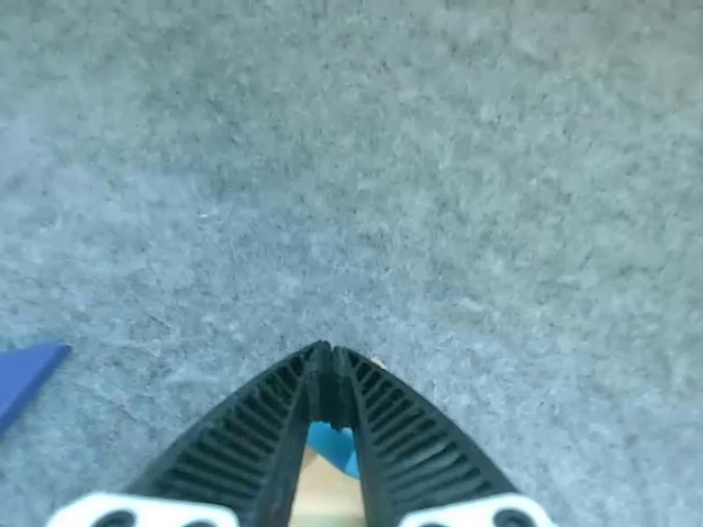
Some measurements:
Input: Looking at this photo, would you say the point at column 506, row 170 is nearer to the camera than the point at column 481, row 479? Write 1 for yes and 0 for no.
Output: 0
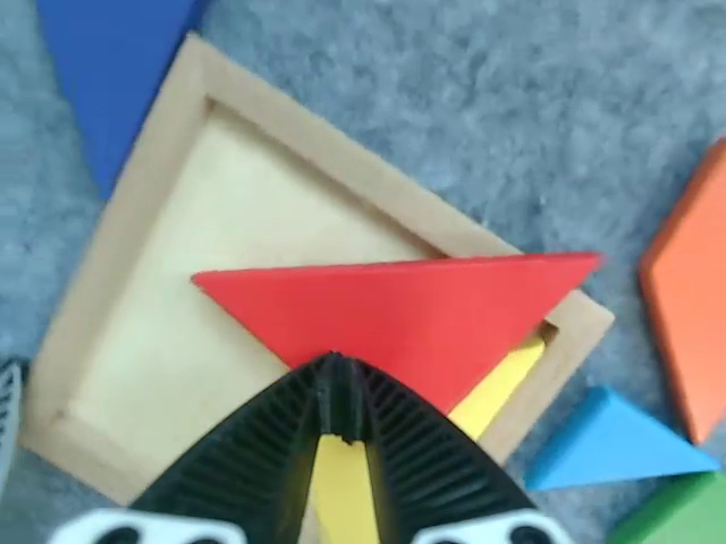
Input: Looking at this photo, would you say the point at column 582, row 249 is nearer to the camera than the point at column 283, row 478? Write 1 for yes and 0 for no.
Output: 0
